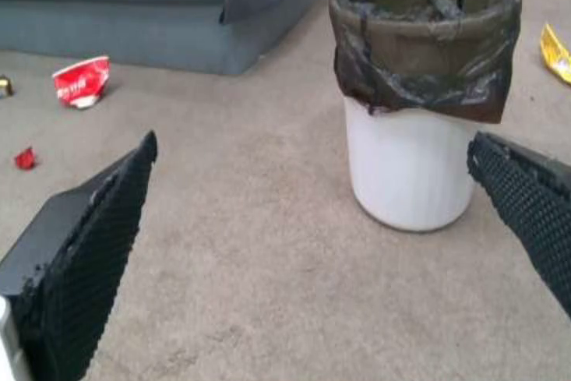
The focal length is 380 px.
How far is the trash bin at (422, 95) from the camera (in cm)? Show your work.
True size ≈ 22.8 cm
Opposite edges: (344, 100), (508, 90)
Size in pixels = √((508 - 344)² + (100 - 90)²) = 164 px
Depth = focal length × true size / size in pixels = 380 × 22.8 / 164 = 52.8 cm
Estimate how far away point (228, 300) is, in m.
0.55
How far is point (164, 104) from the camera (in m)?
1.06
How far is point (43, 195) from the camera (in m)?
0.79
